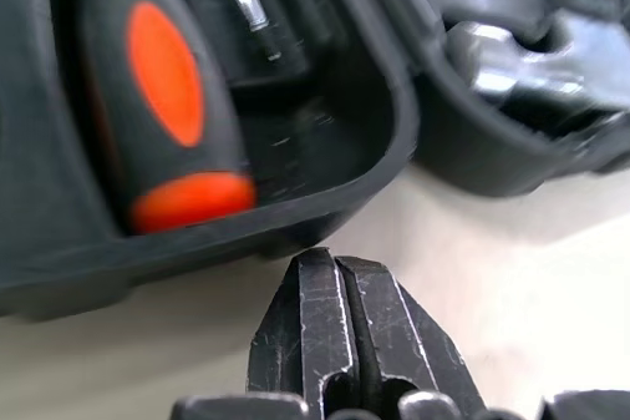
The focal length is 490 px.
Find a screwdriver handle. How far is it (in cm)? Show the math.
Position in the image: (164, 115)
Edges: (93, 104), (217, 65)
Size in the image = sqrt((217 - 93)^2 + (104 - 65)^2) = 130 px
Actual size ≈ 2.4 cm
Depth = focal length * actual size / size in the image = 490 * 2.4 / 130 = 9.0 cm
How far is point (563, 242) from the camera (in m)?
0.141
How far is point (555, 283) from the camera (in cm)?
13.3
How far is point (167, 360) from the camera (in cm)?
9.2
